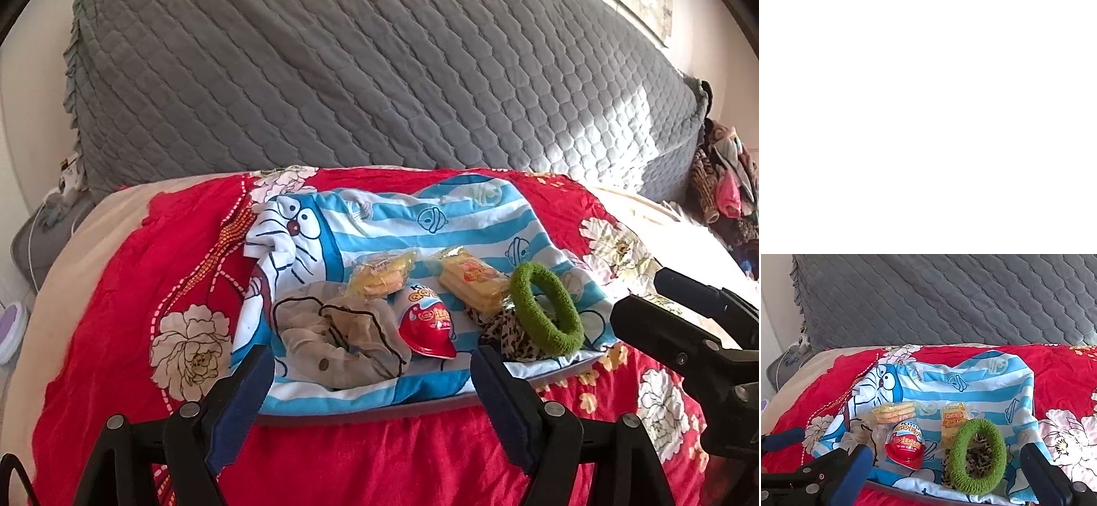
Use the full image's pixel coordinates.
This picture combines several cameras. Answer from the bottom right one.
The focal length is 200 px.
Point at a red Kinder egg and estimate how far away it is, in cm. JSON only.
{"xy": [905, 442], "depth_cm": 24.3}
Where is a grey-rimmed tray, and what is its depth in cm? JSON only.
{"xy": [949, 499], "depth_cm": 18.5}
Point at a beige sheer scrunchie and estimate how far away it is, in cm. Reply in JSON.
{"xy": [858, 433], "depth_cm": 27.9}
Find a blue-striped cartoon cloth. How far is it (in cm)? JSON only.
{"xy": [982, 378], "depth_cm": 32.4}
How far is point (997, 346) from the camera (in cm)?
53.1
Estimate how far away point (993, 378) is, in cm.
31.5
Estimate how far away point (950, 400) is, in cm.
34.8
